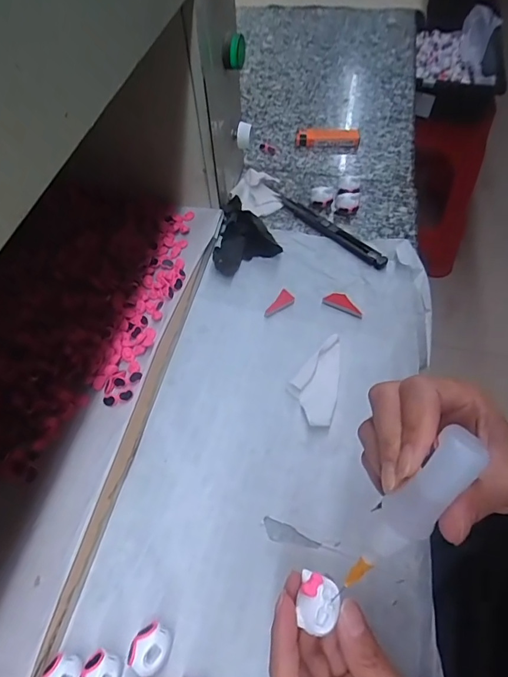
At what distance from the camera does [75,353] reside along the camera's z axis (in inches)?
13.95

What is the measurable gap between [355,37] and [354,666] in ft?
2.827

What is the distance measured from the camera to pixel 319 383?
1.182ft

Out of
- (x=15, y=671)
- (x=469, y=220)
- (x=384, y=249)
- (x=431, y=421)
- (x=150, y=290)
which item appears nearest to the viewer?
(x=431, y=421)

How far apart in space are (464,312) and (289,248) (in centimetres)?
142.6

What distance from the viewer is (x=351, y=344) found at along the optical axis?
0.386 meters

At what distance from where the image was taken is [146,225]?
0.444 meters

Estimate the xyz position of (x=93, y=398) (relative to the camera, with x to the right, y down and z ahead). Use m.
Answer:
(-0.128, 0.048, 0.349)

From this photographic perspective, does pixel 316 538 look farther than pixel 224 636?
Yes

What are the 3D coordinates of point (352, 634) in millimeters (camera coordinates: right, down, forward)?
(47, 141, 210)

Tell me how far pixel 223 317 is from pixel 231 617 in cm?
23.7

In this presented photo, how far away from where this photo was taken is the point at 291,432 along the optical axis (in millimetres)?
344

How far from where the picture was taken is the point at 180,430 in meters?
0.345

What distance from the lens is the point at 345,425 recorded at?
346 mm

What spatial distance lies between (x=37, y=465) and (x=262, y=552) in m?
0.173

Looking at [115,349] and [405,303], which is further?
[405,303]

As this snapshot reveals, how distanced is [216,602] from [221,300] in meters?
0.248

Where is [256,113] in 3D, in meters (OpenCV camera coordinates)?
(0.003, -0.317, 0.616)

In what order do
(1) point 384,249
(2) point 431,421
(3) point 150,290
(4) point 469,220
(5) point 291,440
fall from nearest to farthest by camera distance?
(2) point 431,421, (5) point 291,440, (3) point 150,290, (1) point 384,249, (4) point 469,220

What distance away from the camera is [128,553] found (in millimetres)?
300

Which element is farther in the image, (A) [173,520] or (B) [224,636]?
(A) [173,520]

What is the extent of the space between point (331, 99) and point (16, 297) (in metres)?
0.513

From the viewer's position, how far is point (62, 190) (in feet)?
1.427
